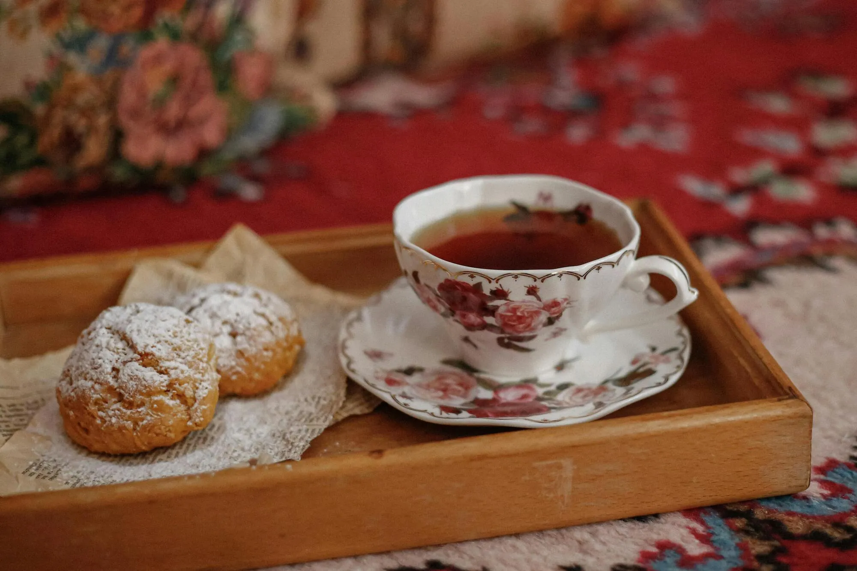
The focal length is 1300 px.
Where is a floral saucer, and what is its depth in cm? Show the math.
Pixel: (478, 397)
Opposite edges: (339, 358), (678, 374)
Span in pixels = sqrt((678 - 339)**2 + (374 - 358)**2) = 339 px
Real span ~ 14.1 cm
Distance from the camera = focal length * real span / span in pixels = 1300 * 14.1 / 339 = 54.1 cm
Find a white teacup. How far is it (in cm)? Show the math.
Pixel: (528, 296)
Opposite edges: (397, 257), (690, 301)
Span in pixels = sqrt((690 - 397)**2 + (301 - 257)**2) = 296 px
Real span ~ 12.0 cm
Distance from the camera = focal length * real span / span in pixels = 1300 * 12.0 / 296 = 52.7 cm
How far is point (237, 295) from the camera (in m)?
0.553
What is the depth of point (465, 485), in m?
0.469
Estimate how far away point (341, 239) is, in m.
0.624
